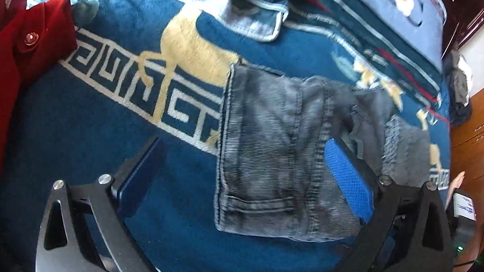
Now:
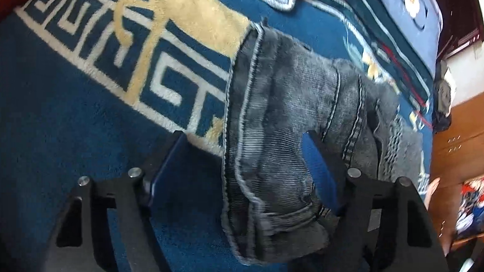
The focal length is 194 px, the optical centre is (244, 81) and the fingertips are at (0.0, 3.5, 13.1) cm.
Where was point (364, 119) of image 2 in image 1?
[334, 124]
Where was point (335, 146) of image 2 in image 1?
[305, 148]
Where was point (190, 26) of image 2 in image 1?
[192, 67]
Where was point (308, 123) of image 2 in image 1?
[277, 132]
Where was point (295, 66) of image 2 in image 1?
[260, 91]
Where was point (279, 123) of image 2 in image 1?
[253, 133]
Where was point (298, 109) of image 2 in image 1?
[268, 122]
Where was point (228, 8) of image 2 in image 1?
[221, 49]
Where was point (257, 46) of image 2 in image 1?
[231, 82]
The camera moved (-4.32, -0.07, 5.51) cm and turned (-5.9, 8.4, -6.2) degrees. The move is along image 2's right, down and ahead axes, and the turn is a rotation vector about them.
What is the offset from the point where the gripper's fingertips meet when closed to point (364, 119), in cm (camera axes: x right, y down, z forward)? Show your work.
Same point in image 1: (334, 124)
Lens distortion: too large to triangulate
Estimated depth ~ 13.8 cm
Right of the camera ~ 10.1 cm
Down from the camera ~ 3.2 cm
Offset = (right, down, depth) - fingertips = (10.1, 3.2, 13.8) - (0.0, 3.5, 13.1) = (10.1, -0.3, 0.7) cm
Is that point where the fingertips would close? no
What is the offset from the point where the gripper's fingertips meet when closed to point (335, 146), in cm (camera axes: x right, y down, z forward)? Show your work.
Same point in image 1: (305, 148)
Lens distortion: too large to triangulate
Estimated depth ~ 12.4 cm
Right of the camera ~ 6.7 cm
Down from the camera ~ 4.7 cm
Offset = (right, down, depth) - fingertips = (6.7, 4.7, 12.4) - (0.0, 3.5, 13.1) = (6.7, 1.2, -0.7) cm
Is that point where the fingertips would close? no
